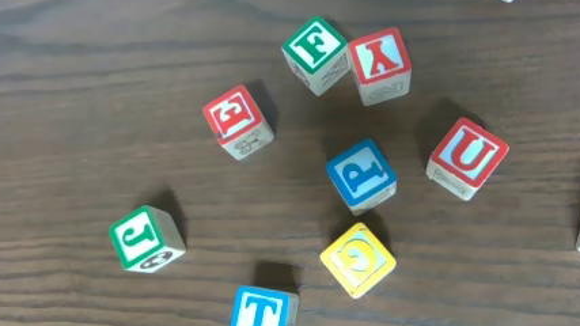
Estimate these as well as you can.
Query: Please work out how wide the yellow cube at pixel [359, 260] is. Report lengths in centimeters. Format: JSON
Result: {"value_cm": 2.9}
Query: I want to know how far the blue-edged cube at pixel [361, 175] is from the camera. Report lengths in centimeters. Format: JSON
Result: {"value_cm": 24.2}
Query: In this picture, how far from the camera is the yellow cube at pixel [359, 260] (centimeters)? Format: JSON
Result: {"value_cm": 23.3}
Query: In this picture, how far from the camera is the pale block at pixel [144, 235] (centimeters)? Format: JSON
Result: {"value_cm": 26.3}
